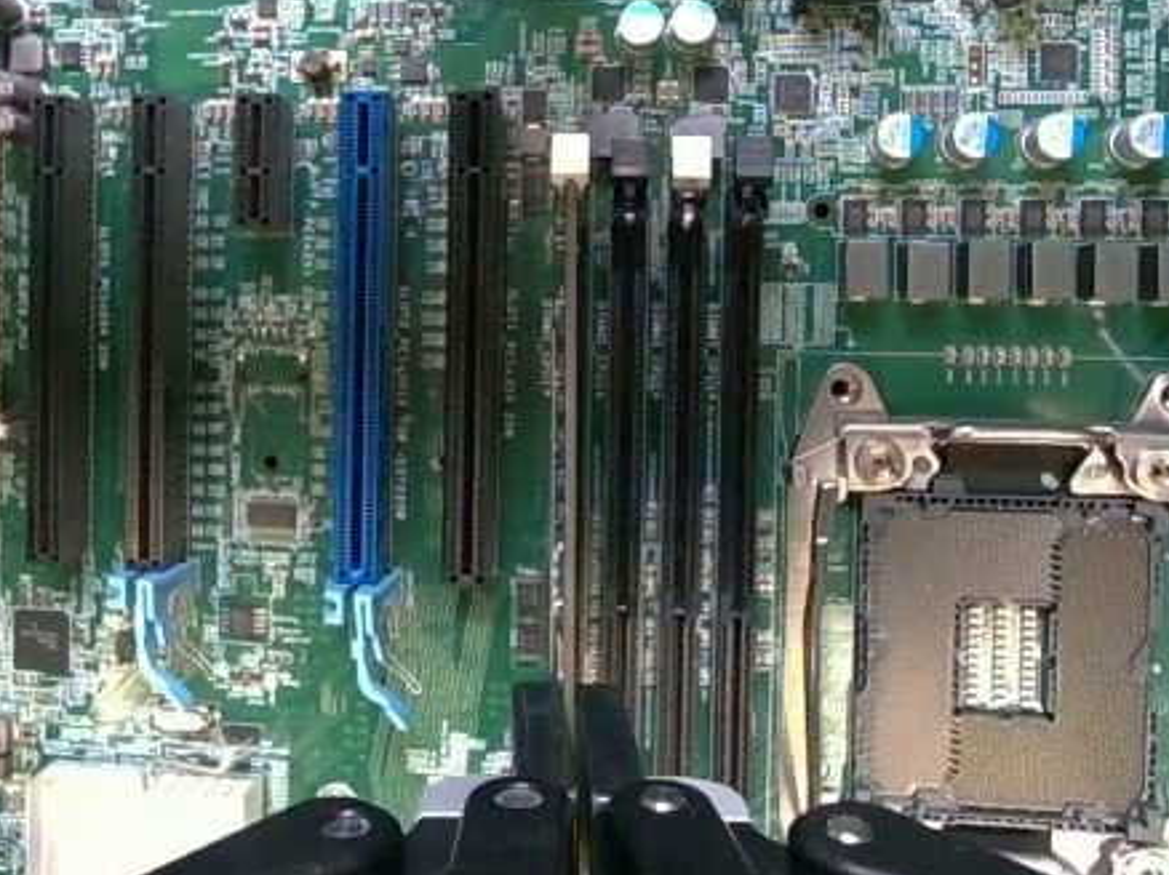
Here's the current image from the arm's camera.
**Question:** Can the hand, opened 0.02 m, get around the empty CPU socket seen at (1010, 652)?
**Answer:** No

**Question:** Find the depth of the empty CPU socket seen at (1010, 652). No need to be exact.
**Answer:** Approximately 0.19 m.

